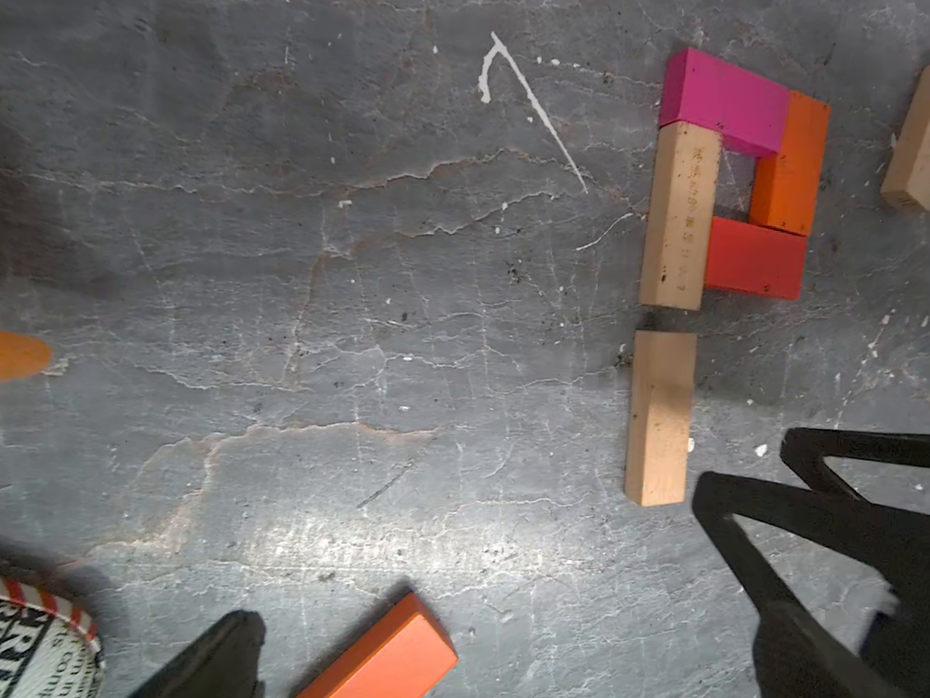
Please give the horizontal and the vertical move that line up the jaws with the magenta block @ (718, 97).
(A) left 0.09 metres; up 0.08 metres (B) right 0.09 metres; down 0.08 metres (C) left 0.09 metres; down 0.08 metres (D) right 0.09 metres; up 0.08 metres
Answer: D
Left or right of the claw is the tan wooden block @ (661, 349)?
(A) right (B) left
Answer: A
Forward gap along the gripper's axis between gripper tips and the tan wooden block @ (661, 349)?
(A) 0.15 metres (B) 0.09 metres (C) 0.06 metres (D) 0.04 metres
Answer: A
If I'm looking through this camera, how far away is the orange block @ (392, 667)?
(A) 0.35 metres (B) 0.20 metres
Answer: B
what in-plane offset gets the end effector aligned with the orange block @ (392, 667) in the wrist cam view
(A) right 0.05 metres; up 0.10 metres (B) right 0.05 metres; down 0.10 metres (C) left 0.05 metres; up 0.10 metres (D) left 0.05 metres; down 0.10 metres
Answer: D
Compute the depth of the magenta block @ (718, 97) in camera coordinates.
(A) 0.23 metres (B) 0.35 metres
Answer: A
